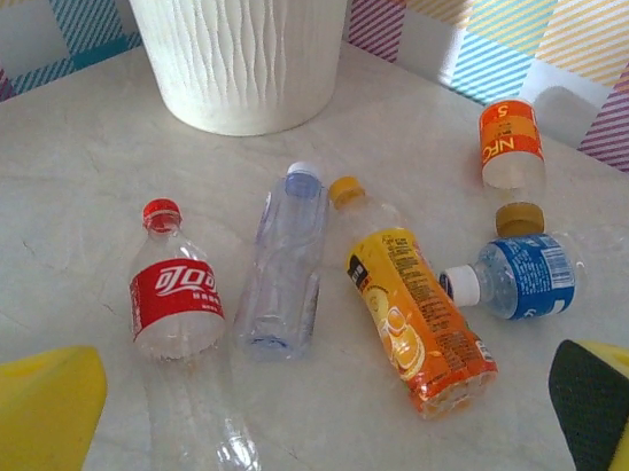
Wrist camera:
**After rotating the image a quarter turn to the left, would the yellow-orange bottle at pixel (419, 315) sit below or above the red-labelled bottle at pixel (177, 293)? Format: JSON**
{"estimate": "above"}

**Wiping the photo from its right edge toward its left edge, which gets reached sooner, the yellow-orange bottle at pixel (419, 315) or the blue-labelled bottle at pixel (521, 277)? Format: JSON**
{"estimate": "the blue-labelled bottle"}

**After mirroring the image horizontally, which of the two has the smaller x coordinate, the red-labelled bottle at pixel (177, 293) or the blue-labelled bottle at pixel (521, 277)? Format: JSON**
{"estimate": "the blue-labelled bottle"}

